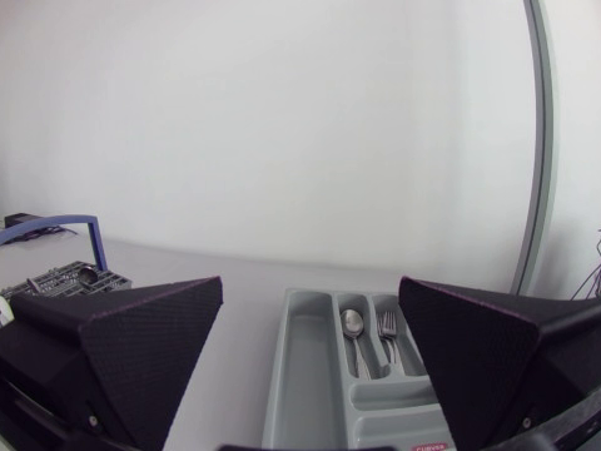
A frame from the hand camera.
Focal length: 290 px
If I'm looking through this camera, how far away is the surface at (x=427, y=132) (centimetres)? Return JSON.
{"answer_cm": 72.5}
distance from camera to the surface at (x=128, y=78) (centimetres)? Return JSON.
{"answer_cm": 73.4}
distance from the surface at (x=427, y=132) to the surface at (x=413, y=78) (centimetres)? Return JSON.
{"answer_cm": 16.4}
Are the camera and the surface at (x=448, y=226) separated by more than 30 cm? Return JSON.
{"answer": true}
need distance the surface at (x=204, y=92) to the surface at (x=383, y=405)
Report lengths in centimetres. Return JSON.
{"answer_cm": 85.0}
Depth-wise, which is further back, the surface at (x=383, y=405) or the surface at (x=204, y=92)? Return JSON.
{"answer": "surface at (x=204, y=92)"}
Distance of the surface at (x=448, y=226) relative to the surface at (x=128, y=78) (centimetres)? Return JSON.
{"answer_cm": 114.6}
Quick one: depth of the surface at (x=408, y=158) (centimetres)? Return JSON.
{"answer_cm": 74.6}
